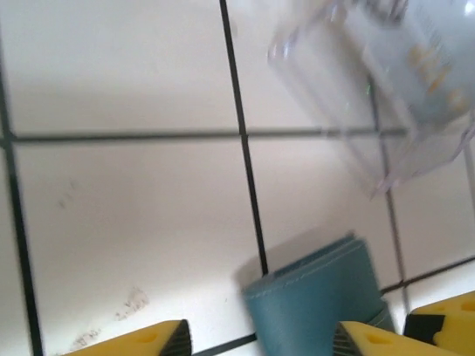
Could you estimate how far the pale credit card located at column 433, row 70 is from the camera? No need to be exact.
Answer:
19 centimetres from the camera.
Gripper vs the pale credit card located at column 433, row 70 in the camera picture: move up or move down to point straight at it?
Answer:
Up, as the camera sees it.
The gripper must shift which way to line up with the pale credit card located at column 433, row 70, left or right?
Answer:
Right, as far as I can tell.
